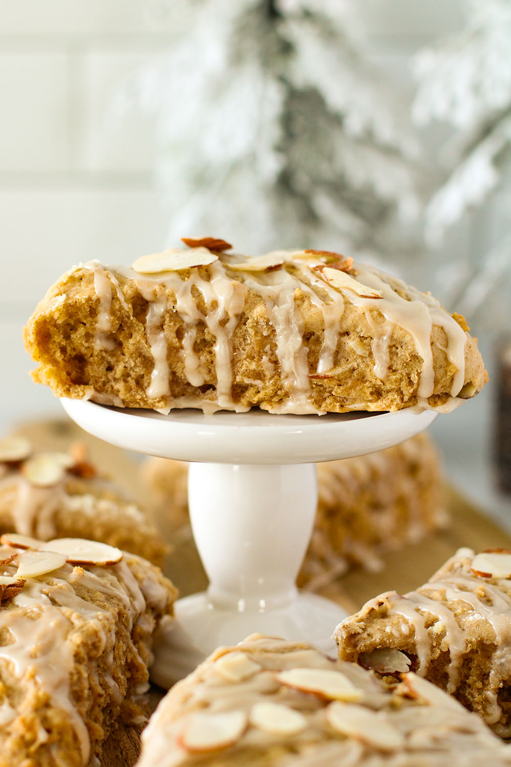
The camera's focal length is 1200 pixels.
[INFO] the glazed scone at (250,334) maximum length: 10.4 centimetres
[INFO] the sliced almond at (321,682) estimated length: 1.6 centimetres
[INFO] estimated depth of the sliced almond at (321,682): 22.9 centimetres
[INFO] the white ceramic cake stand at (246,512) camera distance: 30.2 centimetres
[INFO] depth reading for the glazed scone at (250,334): 27.7 centimetres
